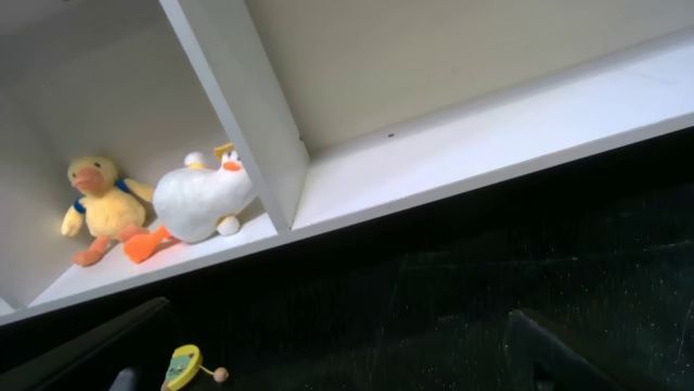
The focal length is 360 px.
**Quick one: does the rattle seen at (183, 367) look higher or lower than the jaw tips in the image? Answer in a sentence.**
In the image, the rattle seen at (183, 367) appears lower than the jaw tips.

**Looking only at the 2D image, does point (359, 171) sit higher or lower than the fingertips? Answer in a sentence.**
In the 2D image, point (359, 171) appears higher than the fingertips.

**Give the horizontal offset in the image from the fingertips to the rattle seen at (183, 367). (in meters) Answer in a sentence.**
Measured left/right from the fingertips, the rattle seen at (183, 367) sits 0.152 meters to the left.

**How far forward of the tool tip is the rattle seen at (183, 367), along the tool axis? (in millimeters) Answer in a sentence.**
In the gripper's forward direction, the gap from the tips to the rattle seen at (183, 367) measures 137 millimeters.

